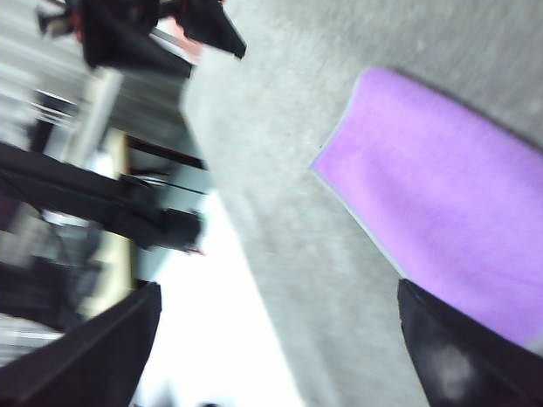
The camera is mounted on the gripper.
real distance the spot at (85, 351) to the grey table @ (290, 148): 0.397 m
